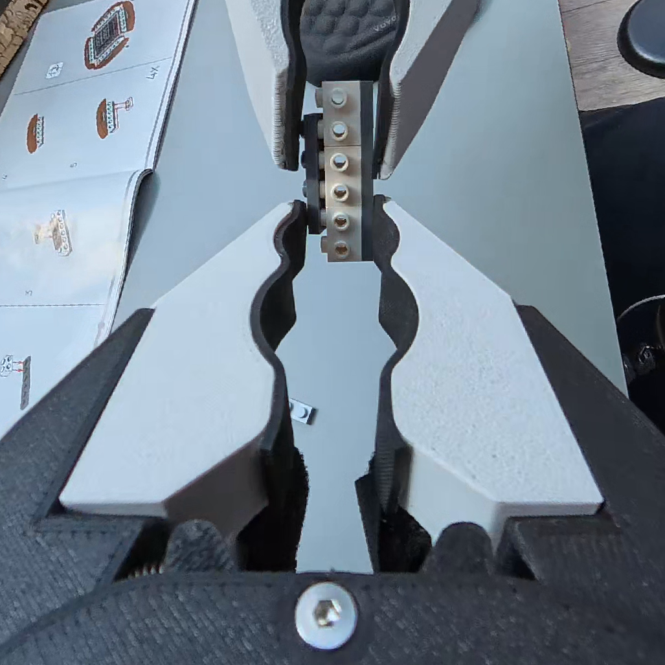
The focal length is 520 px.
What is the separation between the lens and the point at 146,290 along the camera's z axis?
0.310 metres

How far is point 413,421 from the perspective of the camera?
76mm

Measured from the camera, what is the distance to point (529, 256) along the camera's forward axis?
23.5 centimetres

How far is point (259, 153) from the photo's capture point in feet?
1.016

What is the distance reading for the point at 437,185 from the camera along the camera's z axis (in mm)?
262

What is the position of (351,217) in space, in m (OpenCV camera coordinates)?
(0.005, -0.033, 0.138)

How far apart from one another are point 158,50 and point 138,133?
79mm

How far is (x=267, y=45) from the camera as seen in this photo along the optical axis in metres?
0.111

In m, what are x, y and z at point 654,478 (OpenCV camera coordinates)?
(0.041, 0.018, 0.069)

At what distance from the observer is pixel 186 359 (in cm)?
8.7

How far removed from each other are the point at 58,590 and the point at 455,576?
43 millimetres

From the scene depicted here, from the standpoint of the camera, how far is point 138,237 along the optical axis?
0.324 meters

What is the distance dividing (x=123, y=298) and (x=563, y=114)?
26.6cm
